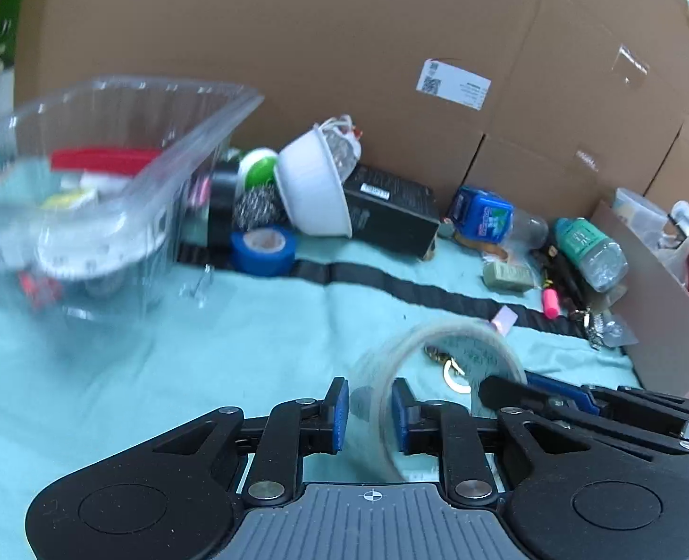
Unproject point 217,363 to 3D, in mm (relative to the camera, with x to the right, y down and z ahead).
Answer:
(-81, 51, 209)

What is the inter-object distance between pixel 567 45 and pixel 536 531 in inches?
18.64

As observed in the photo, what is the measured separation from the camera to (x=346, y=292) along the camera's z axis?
28.8cm

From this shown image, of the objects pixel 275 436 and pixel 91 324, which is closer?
pixel 275 436

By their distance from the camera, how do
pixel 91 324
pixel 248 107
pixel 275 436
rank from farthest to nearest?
pixel 248 107 → pixel 91 324 → pixel 275 436

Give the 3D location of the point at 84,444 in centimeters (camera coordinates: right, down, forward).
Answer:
(-14.5, 8.6, 13.8)

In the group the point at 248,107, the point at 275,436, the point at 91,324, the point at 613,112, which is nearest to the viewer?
the point at 275,436

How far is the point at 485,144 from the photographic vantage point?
0.389 meters

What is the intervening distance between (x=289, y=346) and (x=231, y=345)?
0.040 metres

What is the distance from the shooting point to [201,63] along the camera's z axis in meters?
0.316

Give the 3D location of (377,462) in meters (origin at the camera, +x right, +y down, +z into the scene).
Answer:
(0.013, 0.072, 0.127)

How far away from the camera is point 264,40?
30.6 centimetres

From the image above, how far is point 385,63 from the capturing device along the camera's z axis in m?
0.328

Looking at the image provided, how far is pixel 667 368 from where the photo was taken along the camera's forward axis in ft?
0.870

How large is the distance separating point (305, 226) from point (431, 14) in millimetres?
266

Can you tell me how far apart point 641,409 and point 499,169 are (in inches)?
14.16

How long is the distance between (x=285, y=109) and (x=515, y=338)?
342mm

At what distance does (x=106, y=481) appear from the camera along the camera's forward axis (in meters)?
0.052

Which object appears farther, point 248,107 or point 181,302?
point 248,107

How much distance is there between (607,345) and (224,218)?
0.441 m

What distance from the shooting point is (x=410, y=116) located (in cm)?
36.8

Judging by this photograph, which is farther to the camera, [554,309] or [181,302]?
[554,309]

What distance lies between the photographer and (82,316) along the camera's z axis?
0.200 meters
